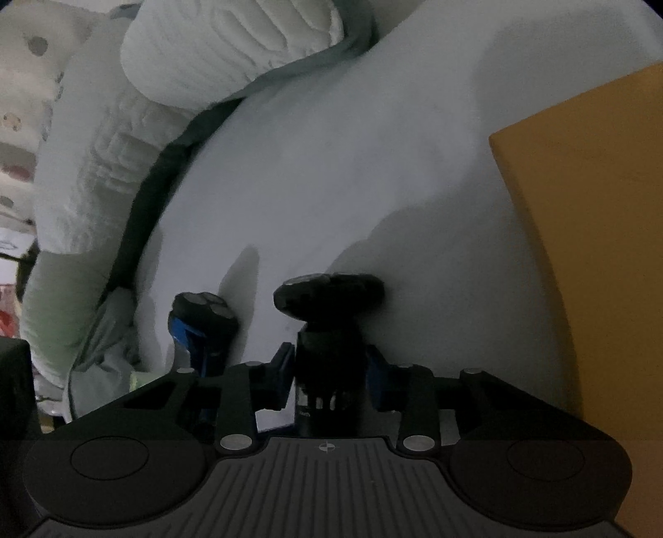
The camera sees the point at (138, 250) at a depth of 17 inches.
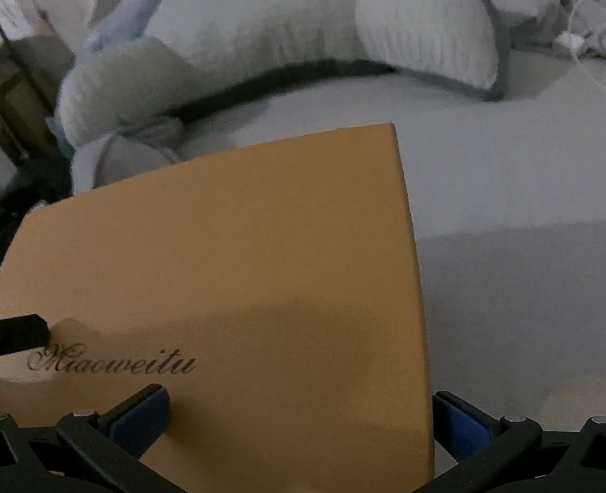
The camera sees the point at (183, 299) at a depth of 6 inches.
